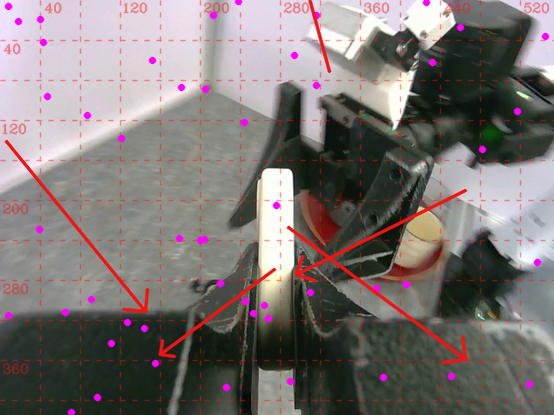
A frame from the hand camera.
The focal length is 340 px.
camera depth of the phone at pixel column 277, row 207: 122 millimetres
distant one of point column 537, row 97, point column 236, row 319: Point column 537, row 97
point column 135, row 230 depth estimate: 562 millimetres
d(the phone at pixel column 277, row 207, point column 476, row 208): 841 millimetres
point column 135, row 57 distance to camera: 709 millimetres
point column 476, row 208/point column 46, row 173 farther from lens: Point column 476, row 208
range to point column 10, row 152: 569 millimetres
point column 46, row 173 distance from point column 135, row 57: 301 millimetres
